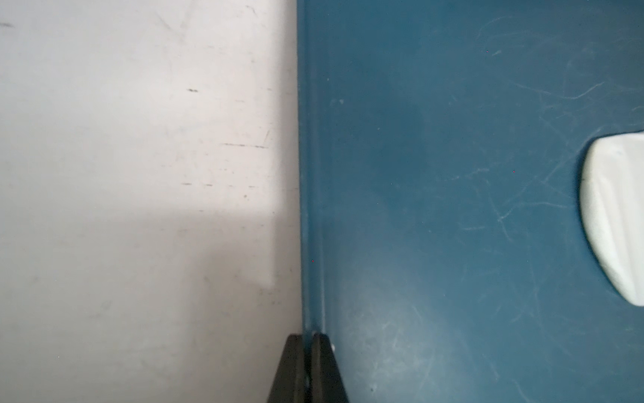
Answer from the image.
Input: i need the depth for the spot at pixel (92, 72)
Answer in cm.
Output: 9 cm.
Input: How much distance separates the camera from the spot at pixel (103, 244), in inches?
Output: 3 in.
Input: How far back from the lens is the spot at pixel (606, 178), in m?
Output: 0.13 m.
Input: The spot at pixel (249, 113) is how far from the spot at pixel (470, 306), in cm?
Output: 12 cm.
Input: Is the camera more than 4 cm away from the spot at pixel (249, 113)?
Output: Yes.
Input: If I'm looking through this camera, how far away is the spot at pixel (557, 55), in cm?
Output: 13 cm.
